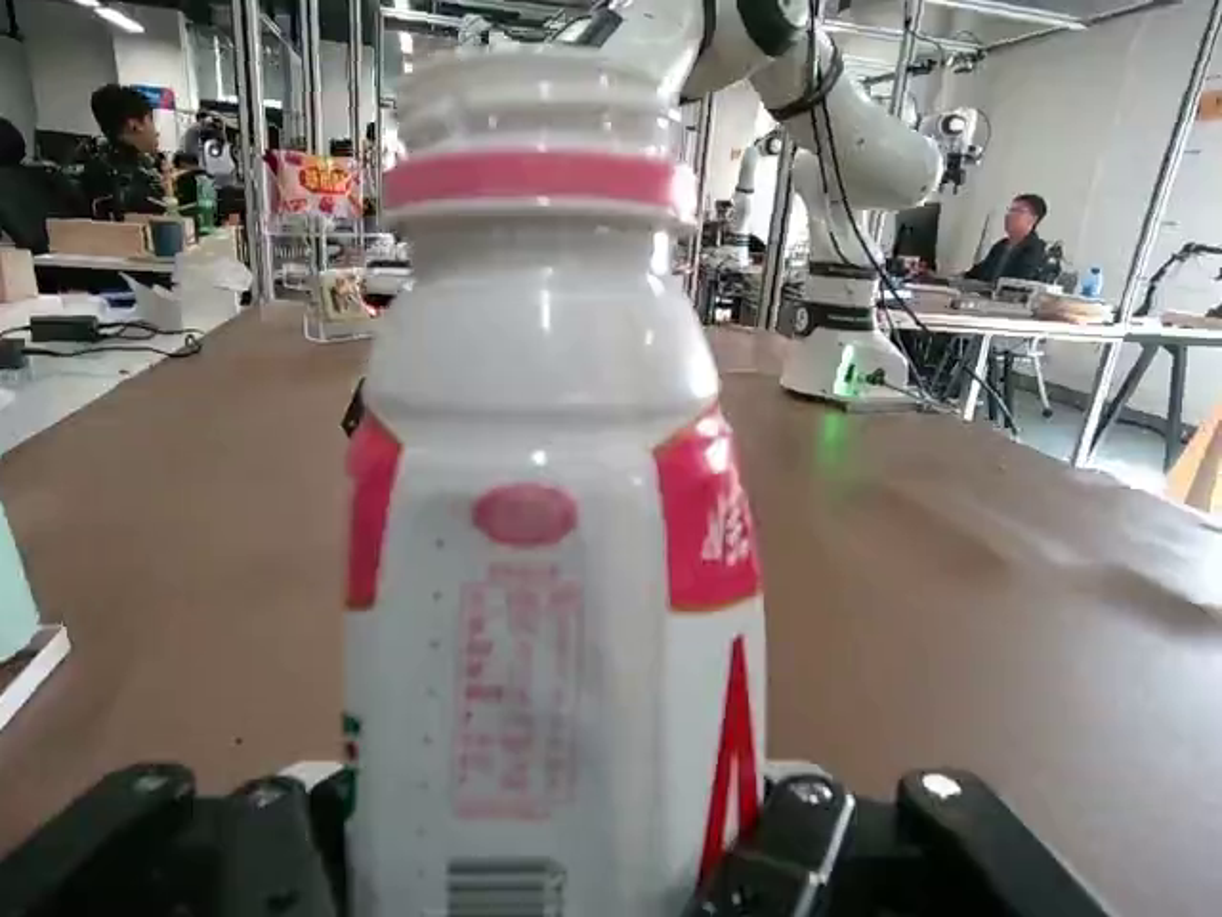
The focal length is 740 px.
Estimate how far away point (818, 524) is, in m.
0.676
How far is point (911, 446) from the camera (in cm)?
95.6
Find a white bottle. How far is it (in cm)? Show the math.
Location: (554, 721)
Opposite edges: (356, 481), (737, 481)
Span in the image = 737 - 356 = 381 px
Actual span ~ 4.7 cm
Depth = focal length * actual span / span in the image = 740 * 4.7 / 381 = 9.1 cm
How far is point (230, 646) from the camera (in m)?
0.426
